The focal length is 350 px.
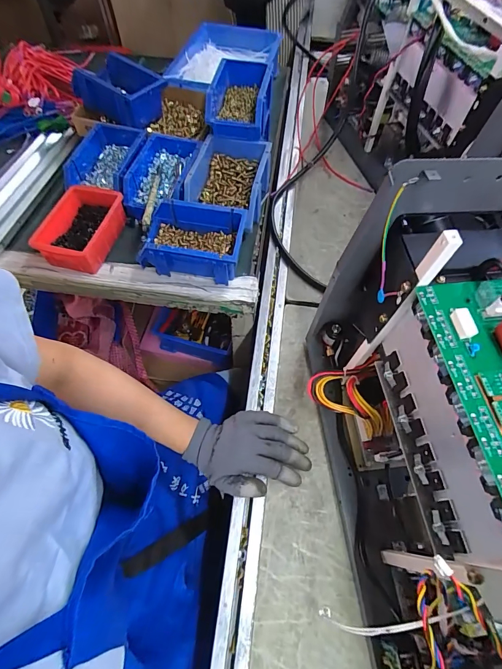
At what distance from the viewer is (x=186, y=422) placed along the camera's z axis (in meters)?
0.477

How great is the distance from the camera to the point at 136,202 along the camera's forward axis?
0.608 m

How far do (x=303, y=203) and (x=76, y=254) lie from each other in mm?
434

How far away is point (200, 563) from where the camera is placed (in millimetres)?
510

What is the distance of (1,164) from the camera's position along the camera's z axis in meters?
0.711

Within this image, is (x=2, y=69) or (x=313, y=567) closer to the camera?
(x=313, y=567)

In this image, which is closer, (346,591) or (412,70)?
(346,591)

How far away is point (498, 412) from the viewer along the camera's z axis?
0.240 metres

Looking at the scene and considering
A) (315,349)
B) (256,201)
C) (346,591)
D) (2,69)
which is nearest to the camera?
(346,591)

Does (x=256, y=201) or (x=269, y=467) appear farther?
(x=256, y=201)

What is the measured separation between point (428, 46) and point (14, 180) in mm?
773

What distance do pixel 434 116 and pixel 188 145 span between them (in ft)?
1.415

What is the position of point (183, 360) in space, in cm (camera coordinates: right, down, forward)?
(-17.1, 6.6, 87.9)

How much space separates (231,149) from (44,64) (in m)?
0.494

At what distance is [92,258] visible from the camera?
54.9cm

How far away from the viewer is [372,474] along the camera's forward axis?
450 mm

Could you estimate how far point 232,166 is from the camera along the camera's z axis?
65.9cm

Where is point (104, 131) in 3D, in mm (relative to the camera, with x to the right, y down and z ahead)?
(-280, -388, 664)

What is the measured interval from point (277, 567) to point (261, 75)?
0.810 metres

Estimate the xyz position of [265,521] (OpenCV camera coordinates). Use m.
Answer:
(0.018, 0.229, 0.428)

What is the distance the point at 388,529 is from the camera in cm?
41.8

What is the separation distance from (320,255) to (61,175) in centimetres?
48.3

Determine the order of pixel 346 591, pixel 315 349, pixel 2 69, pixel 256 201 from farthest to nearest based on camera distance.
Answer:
pixel 2 69, pixel 256 201, pixel 315 349, pixel 346 591
